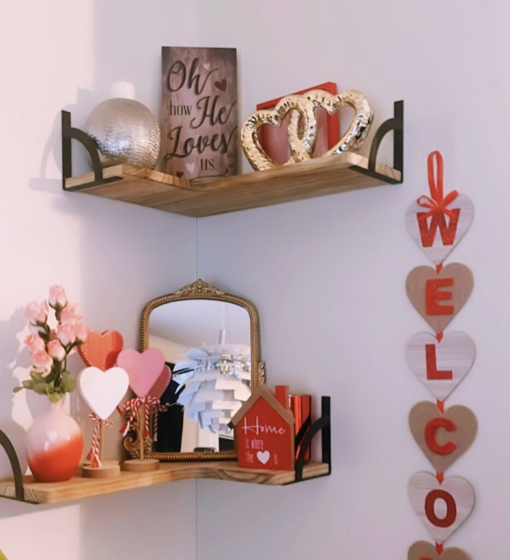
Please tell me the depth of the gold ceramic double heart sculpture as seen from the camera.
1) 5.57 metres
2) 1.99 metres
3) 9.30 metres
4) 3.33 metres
2)
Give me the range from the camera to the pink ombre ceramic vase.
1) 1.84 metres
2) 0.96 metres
1)
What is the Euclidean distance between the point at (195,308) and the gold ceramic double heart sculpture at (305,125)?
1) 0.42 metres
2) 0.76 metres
1)
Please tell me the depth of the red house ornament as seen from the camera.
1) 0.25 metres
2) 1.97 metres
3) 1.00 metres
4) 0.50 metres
2)
